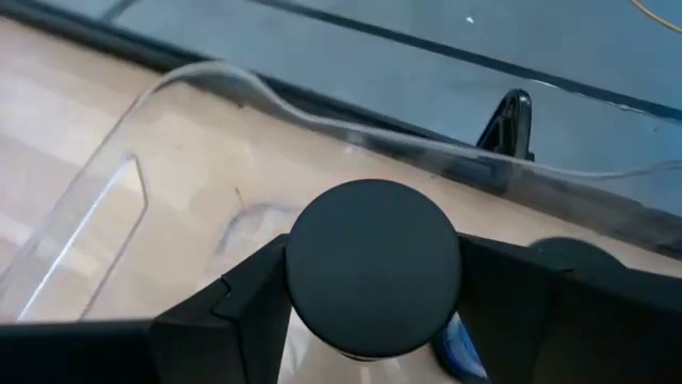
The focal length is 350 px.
Which is the more faraway one, the spot at pixel x=398, y=157 or the round black cap at x=321, y=321? Tell me briefly.
Farther: the spot at pixel x=398, y=157
Check whether the spot at pixel x=485, y=278 lies at a greater depth than the spot at pixel x=230, y=244.
no
Depth to the spot at pixel x=477, y=253, please. Tell me briefly.
Depth: 84 millimetres.
Depth to the spot at pixel x=460, y=282, please. Tell me briefly.
Estimated at 86 millimetres.
how far is the round black cap at x=321, y=321 from the spot at pixel x=477, y=253 in real life
Tell me briefly.
It comes to 41 millimetres.
